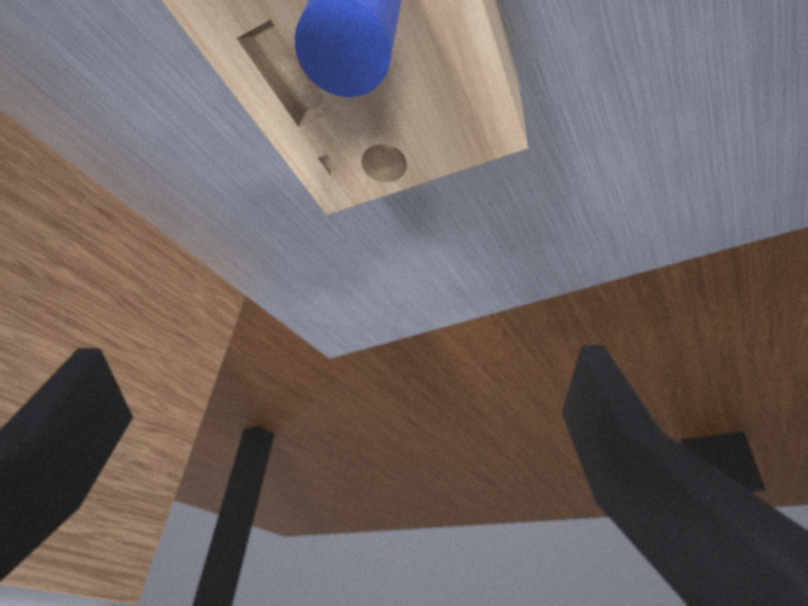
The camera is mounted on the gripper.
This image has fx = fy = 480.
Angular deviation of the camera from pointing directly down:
53 degrees
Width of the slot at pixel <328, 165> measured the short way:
0.6cm
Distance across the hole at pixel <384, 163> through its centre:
2.6cm
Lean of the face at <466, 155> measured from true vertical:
90 degrees
